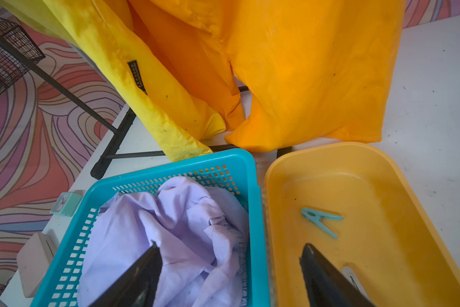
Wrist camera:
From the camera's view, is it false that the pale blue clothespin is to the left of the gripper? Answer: yes
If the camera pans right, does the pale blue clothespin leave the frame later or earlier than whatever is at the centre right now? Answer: later
